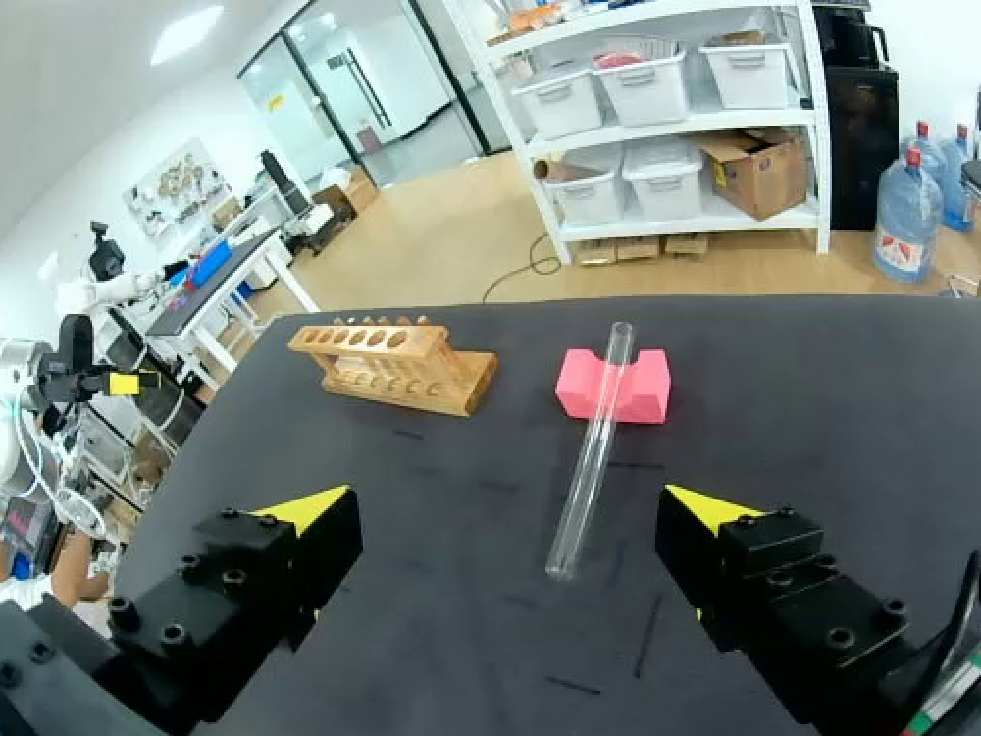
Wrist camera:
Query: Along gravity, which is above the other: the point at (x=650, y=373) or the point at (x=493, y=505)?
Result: point at (x=650, y=373)
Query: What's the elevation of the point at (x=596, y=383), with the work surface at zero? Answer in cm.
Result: 2.9
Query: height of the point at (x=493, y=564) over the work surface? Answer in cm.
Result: 0.0
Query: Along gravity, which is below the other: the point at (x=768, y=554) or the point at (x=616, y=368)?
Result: point at (x=616, y=368)
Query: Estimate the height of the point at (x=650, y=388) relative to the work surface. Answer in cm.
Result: 3.9
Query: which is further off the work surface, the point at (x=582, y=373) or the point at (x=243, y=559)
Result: point at (x=243, y=559)
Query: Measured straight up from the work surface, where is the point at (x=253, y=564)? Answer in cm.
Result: 22.8
